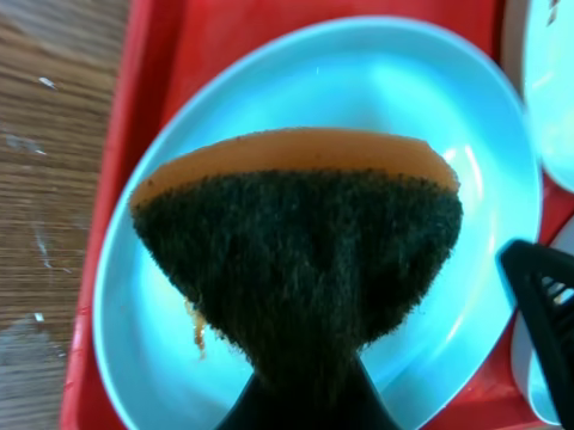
distance camera to the spot at (362, 149)	2.6 inches
depth order the spot at (309, 379) vs the spot at (36, 269) - farther	The spot at (36, 269)
estimated 3D distance, the spot at (362, 149) to the spot at (36, 269)	4.3 inches
the spot at (128, 182) camera distance	4.8 inches
